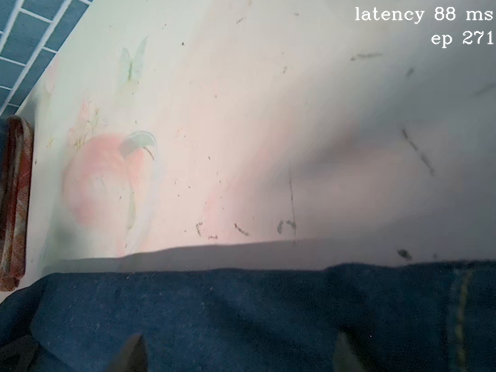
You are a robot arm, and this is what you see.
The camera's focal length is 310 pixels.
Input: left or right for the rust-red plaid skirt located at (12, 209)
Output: left
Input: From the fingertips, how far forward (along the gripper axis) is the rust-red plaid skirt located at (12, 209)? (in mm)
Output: about 278 mm
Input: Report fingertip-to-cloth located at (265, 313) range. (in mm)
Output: about 29 mm
